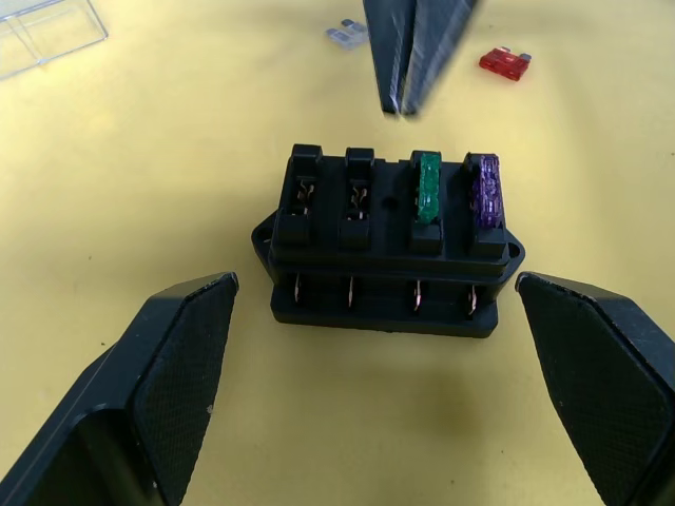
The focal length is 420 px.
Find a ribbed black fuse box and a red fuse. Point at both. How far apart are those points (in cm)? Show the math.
Ribbed black fuse box: pixel (386, 241), depth ≈ 10.4 cm
Red fuse: pixel (504, 62), depth ≈ 17.0 cm
Difference across the image ≈ 9.5 cm
Depth difference = 17.0 − 10.4 = 6.6 cm
Total distance = √(difference across the image² + depth difference²) = √(9.5² + 6.6²) = 11.6 cm
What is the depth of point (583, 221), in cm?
13.1
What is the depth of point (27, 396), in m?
0.110
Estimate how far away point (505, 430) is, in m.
0.100
